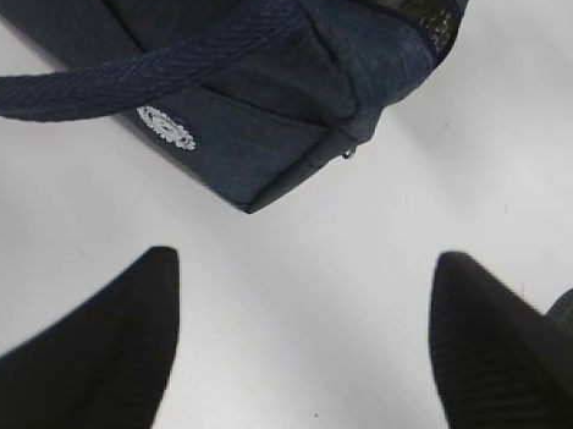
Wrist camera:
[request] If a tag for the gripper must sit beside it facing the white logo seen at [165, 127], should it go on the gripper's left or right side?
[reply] left
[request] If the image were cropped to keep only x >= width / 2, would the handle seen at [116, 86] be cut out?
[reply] yes
